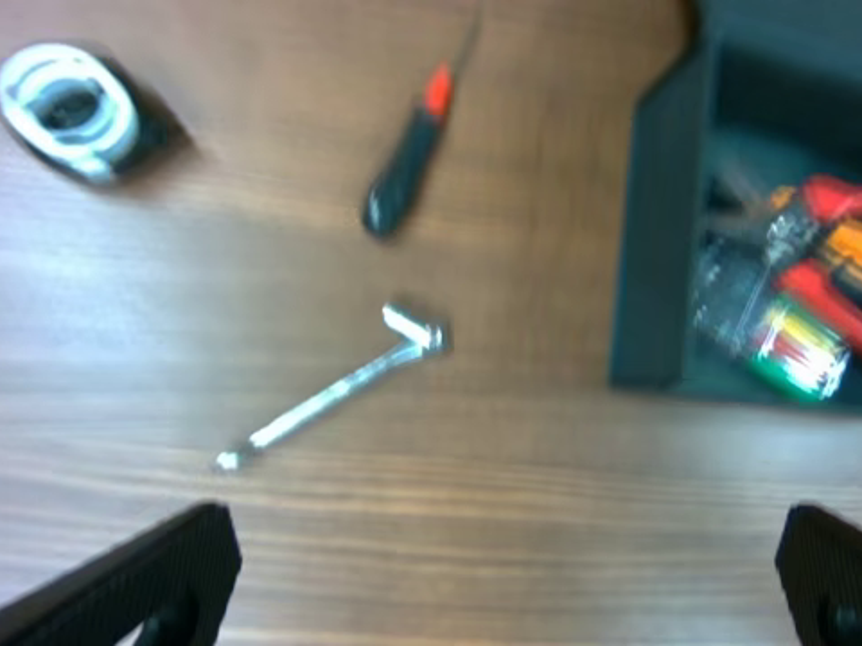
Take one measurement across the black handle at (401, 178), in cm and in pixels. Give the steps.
Actual size: about 7.2 cm
Edges: (371, 232), (436, 118)
Size in the image = sqrt((436 - 371)^2 + (232 - 118)^2) = 131 px
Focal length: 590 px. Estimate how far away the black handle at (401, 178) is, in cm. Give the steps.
Depth = focal length * actual size / size in the image = 590 * 7.2 / 131 = 32.4 cm
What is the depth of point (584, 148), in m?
0.35
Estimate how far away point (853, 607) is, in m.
0.08
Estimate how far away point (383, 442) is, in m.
0.30
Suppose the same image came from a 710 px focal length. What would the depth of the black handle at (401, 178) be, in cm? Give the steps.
Depth = focal length * actual size / size in the image = 710 * 7.2 / 131 = 39.0 cm
